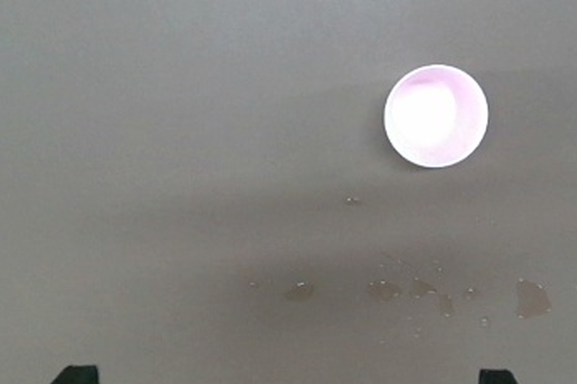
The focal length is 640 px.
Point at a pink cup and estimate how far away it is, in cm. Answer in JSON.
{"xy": [435, 115], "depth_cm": 55.0}
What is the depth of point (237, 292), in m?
0.577
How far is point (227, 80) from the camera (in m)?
0.553
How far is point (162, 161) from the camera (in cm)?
56.2
